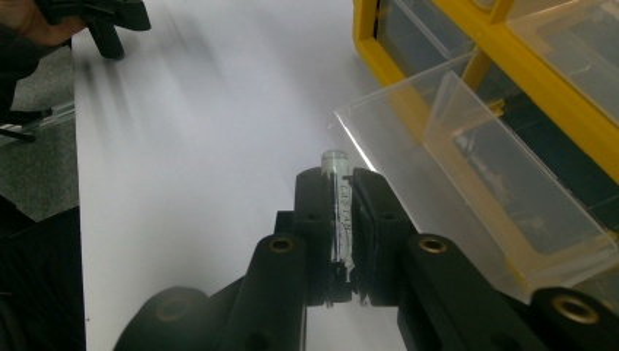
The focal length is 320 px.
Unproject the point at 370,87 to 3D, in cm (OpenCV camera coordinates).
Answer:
(5.9, -8.5, 30.7)

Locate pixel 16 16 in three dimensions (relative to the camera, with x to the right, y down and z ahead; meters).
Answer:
(-0.250, -0.135, 0.271)

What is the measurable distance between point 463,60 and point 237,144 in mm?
191

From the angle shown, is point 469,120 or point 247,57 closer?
point 469,120

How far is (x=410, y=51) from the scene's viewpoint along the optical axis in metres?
0.254

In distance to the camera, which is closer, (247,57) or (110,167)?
(110,167)

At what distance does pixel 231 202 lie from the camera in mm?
261

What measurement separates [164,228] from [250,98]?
0.144m

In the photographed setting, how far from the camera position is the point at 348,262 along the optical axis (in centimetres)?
8.3

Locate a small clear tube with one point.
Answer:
(333, 160)

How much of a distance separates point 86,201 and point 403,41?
30.0 centimetres

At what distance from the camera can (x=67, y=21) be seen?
0.296 m

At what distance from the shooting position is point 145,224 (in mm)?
257

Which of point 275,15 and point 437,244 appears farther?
point 275,15

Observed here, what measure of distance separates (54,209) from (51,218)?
30.51 inches

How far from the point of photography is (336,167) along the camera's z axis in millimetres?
95

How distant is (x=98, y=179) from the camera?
0.281 m

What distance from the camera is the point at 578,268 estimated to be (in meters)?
0.133
